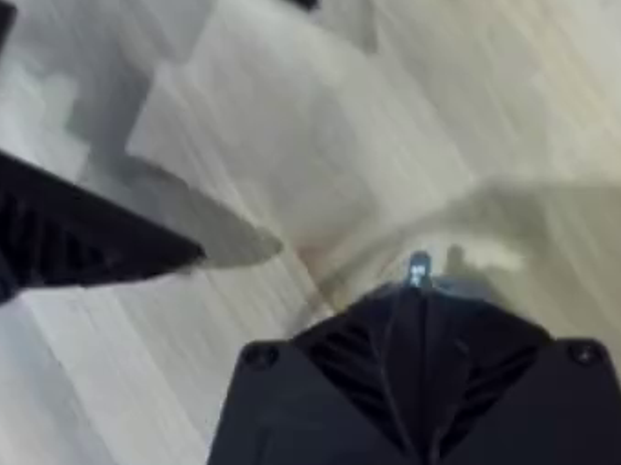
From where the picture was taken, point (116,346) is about 354 millimeters away.
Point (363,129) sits 315 millimeters from the camera.
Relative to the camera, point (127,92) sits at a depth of 351 millimeters.
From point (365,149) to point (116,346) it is 160 millimeters.
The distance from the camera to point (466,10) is 300 millimeters.
